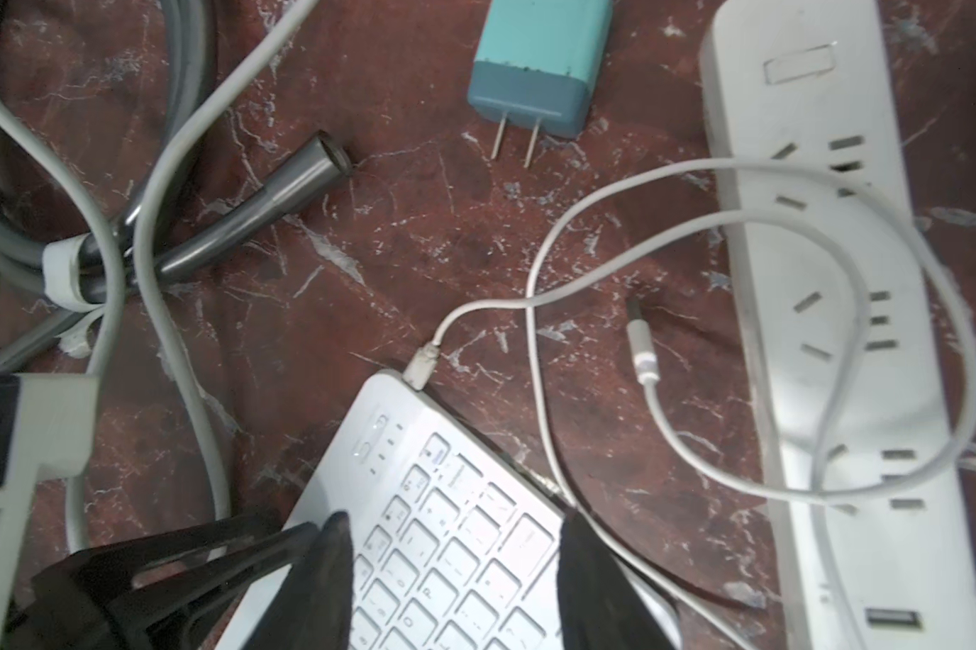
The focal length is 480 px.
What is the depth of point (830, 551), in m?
0.14
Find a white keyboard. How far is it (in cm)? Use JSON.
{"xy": [452, 525], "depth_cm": 20.0}
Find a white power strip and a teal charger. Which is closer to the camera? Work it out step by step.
White power strip: at (792, 52), depth ≈ 13.9 cm
Teal charger: at (542, 44), depth ≈ 16.3 cm
Comparison: 13.9 < 16.3
Answer: white power strip
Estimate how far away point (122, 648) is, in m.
0.14
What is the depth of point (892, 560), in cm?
13.4
